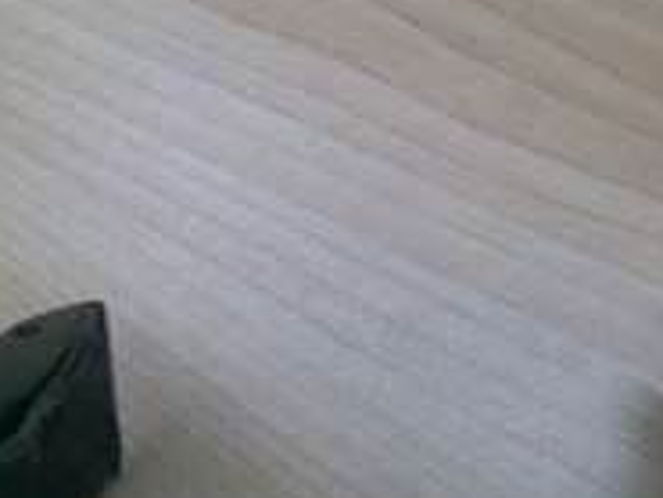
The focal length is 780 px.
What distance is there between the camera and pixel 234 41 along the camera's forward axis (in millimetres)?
143

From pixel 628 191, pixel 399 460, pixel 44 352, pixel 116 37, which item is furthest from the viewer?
pixel 116 37

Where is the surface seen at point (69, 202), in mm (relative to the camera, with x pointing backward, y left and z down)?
(-125, 41, -7)

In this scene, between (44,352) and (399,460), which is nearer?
(44,352)

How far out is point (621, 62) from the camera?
0.138 meters

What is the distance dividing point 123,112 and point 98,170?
0.012 metres

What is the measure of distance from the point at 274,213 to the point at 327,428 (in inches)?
1.42

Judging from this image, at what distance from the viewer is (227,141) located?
130 mm

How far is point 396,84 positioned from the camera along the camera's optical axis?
0.136 metres

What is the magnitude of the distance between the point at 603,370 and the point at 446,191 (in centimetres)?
3.7

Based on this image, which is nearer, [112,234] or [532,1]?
[112,234]

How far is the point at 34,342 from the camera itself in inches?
3.10

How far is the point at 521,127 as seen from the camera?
0.131 meters

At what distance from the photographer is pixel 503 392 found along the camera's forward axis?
10.6 cm

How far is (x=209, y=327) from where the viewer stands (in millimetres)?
112

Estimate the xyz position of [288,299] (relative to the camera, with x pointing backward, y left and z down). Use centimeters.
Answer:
(-11.4, 0.6, 0.7)

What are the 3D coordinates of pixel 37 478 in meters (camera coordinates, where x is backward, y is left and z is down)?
(-0.065, 0.025, 0.019)

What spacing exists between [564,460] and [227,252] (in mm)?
57

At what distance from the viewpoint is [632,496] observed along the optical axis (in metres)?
0.099

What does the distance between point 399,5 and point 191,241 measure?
6.2 centimetres

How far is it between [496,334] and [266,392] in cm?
3.4

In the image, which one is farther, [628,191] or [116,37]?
[116,37]

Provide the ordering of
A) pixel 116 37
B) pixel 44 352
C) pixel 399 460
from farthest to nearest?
pixel 116 37 → pixel 399 460 → pixel 44 352
